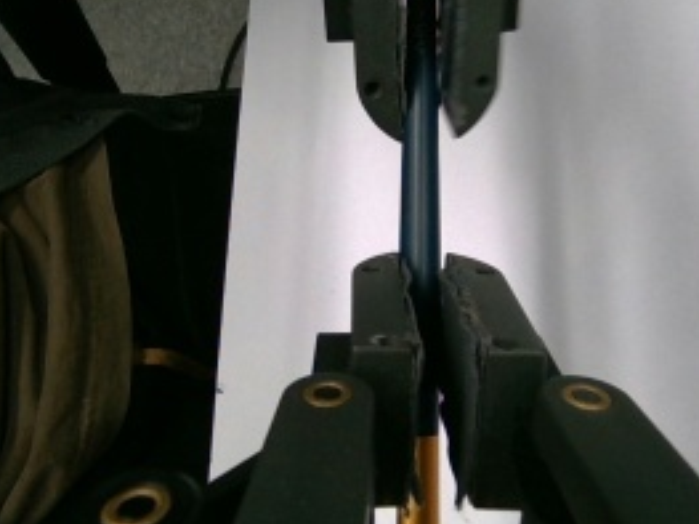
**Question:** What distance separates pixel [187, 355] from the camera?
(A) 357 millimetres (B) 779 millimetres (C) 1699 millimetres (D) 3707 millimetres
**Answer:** (A)

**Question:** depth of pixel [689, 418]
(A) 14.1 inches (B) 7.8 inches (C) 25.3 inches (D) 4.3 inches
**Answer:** (B)

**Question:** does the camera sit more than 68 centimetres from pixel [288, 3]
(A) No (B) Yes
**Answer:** (A)

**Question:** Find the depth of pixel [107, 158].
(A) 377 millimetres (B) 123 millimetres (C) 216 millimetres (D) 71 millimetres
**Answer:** (A)

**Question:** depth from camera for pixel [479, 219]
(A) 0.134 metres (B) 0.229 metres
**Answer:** (B)

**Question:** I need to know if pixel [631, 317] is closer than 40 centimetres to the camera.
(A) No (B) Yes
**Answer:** (B)

